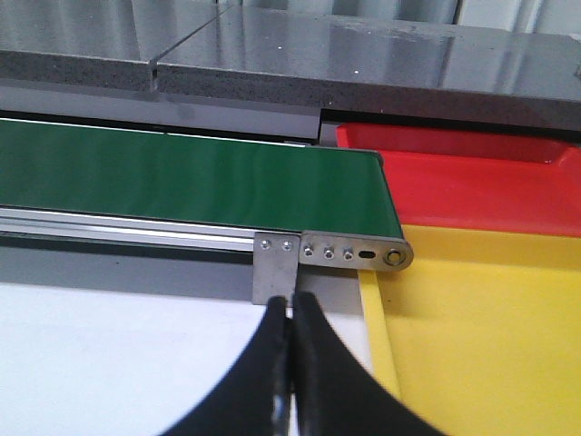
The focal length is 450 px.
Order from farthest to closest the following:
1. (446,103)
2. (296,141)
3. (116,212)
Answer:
(296,141) > (446,103) > (116,212)

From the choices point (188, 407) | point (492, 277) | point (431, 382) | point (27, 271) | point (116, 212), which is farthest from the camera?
point (492, 277)

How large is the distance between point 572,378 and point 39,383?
1.152ft

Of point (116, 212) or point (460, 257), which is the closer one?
point (116, 212)

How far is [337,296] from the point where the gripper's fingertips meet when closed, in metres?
0.255

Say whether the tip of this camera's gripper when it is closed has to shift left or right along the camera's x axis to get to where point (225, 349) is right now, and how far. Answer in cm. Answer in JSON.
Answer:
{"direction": "left", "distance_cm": 4.6}

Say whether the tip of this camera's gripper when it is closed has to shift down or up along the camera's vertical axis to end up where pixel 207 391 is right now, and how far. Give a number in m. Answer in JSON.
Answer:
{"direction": "down", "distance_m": 0.085}

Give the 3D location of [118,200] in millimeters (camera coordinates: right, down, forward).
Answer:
(-127, -5, 336)

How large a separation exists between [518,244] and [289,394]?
1.271ft

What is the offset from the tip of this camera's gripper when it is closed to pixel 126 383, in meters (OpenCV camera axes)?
(-0.105, 0.080, 0.169)

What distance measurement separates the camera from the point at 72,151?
0.401m

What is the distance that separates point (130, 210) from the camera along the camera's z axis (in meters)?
0.327

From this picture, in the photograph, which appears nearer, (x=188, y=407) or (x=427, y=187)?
(x=188, y=407)

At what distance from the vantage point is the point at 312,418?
0.218 ft

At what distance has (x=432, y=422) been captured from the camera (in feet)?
0.899

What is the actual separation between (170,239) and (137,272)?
0.240ft

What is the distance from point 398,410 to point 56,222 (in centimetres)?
31.3

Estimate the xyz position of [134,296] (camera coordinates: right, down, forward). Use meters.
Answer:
(-0.119, 0.070, 0.351)

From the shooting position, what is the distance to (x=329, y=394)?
0.231 ft

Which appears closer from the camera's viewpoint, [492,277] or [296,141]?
[492,277]

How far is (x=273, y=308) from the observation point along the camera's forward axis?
0.340 ft

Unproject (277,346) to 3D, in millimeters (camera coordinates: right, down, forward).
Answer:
(-2, 27, 86)

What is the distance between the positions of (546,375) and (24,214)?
1.248ft

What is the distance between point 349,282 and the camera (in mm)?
381

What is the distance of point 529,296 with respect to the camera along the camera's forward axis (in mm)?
377

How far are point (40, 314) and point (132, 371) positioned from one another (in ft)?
0.301

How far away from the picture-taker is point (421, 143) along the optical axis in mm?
616
